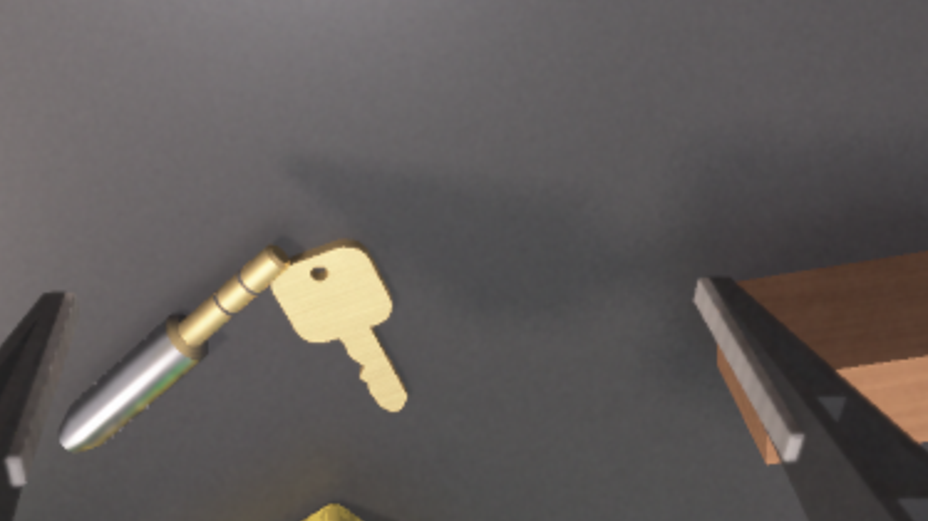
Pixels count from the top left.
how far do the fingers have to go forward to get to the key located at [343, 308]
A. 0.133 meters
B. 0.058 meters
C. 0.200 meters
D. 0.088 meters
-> B
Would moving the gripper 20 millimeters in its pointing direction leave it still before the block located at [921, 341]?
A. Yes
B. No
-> A
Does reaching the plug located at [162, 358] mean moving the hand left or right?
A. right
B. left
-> B
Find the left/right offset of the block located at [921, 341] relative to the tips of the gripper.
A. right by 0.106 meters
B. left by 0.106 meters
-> A
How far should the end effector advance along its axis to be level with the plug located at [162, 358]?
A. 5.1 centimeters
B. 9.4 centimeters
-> A
